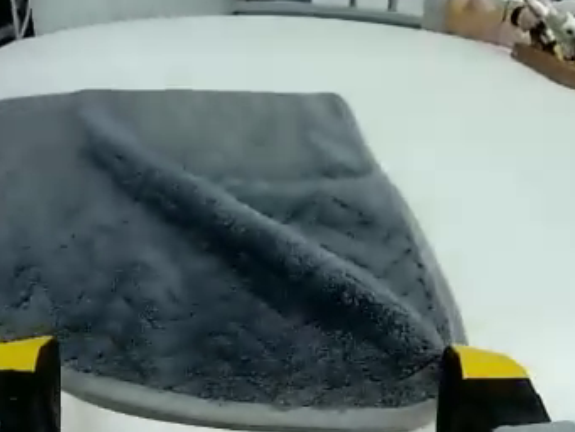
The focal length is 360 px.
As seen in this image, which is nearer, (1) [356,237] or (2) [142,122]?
(1) [356,237]

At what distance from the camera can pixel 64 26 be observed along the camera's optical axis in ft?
7.102

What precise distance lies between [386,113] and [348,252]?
213 mm

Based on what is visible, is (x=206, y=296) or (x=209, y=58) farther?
(x=209, y=58)

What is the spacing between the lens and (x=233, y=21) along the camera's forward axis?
32.80 inches

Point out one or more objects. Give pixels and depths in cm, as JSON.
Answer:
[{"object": "raised fold ridge", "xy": [253, 255], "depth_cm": 16.5}]

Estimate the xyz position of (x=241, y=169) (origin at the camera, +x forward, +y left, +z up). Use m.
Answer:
(0.230, 0.029, 0.030)

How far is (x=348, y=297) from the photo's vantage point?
14.7 centimetres

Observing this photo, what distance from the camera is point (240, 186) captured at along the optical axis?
212mm

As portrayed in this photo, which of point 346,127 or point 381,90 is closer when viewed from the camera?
point 346,127

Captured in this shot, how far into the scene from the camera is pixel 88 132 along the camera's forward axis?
26.9cm

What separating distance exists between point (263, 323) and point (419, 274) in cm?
8.1

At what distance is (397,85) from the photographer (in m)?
0.423

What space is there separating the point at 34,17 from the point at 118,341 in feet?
10.511

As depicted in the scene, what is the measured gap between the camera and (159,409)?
109 millimetres

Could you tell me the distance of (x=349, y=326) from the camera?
142 mm

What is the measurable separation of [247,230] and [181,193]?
5.2 cm

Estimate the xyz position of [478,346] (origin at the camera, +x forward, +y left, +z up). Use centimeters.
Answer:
(13.7, -8.7, -5.9)
